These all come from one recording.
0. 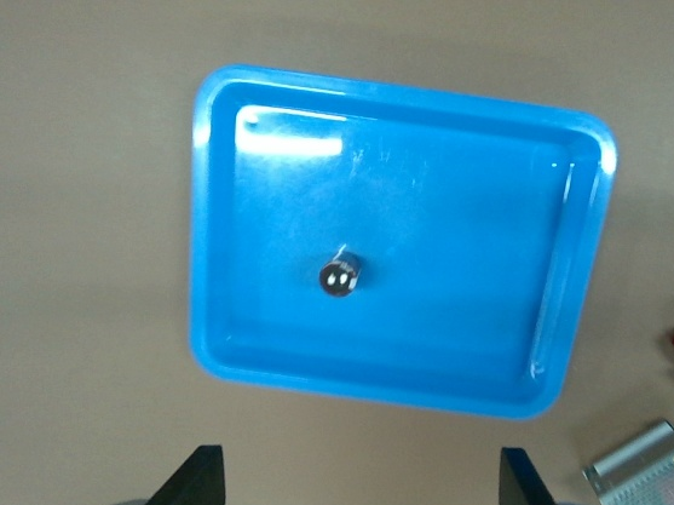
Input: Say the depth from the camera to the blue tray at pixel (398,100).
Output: 356 millimeters
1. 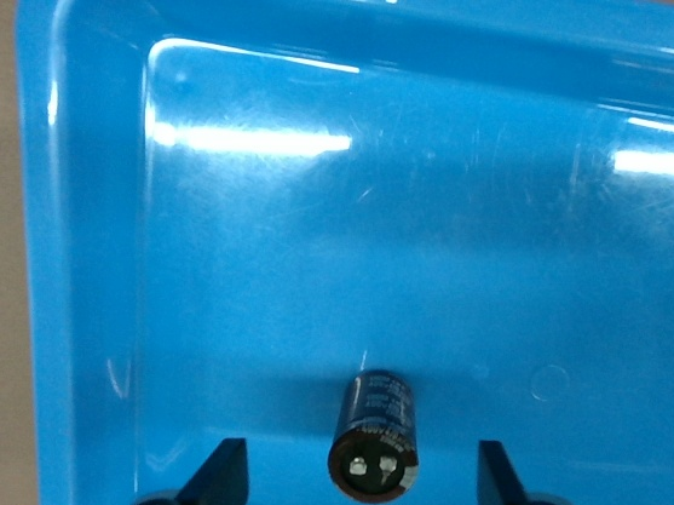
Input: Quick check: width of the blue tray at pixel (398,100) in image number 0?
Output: 334 millimeters
